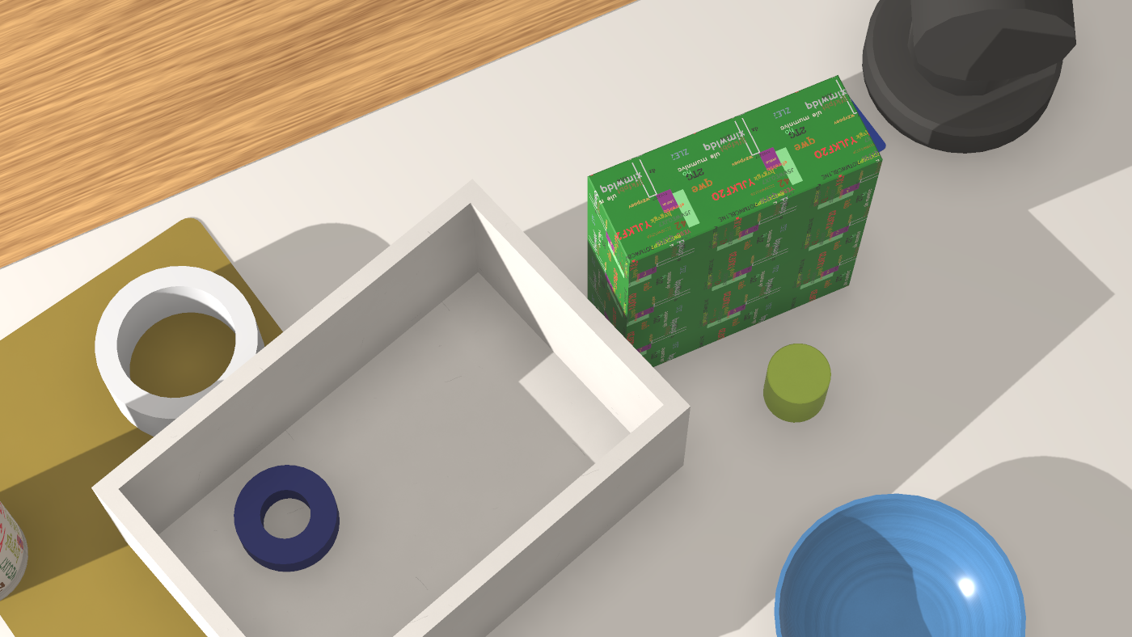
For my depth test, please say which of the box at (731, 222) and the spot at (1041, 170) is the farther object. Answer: It would be the spot at (1041, 170).
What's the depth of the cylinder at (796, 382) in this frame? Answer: It's about 161 cm away.
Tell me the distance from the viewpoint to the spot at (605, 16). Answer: The spot at (605, 16) sits about 174 cm away.
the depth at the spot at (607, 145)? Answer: The spot at (607, 145) sits about 171 cm away.
